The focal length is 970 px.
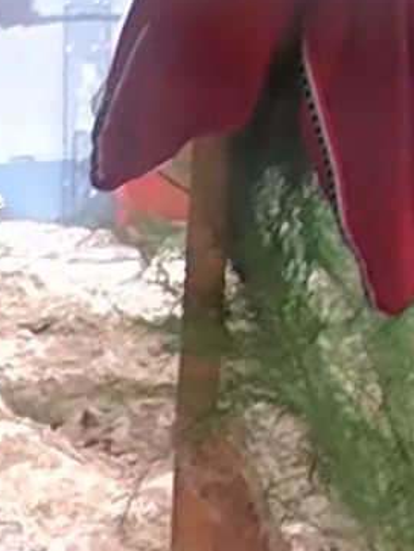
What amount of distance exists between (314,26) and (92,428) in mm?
1907

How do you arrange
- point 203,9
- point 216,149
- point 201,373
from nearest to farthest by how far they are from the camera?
point 203,9 < point 216,149 < point 201,373

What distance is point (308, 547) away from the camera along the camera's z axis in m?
0.898

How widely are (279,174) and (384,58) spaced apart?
0.619ft

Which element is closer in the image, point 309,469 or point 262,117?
point 262,117

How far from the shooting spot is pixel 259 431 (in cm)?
84.0

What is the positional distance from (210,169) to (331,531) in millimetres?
372

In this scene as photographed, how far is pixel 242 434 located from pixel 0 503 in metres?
1.081

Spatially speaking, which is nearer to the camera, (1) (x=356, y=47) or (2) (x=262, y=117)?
(1) (x=356, y=47)

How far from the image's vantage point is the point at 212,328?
838 millimetres

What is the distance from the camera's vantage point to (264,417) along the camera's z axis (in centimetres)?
83.3

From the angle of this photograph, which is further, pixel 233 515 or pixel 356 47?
pixel 233 515

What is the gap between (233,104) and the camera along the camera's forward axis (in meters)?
0.679

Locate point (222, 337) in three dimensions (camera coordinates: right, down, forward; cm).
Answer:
(1.3, 5.3, 84.0)

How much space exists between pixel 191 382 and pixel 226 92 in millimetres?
280

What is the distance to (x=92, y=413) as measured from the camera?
8.045 ft

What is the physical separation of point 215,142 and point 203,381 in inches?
9.28

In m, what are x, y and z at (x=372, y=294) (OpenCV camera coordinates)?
(0.116, 0.014, 0.701)

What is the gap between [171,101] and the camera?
2.174 ft

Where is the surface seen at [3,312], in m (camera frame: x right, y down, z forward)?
(-0.616, 0.113, 2.902)

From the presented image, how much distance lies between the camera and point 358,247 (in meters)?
0.675

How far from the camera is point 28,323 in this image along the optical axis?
286.5 cm

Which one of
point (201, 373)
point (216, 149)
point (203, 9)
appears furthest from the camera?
point (201, 373)
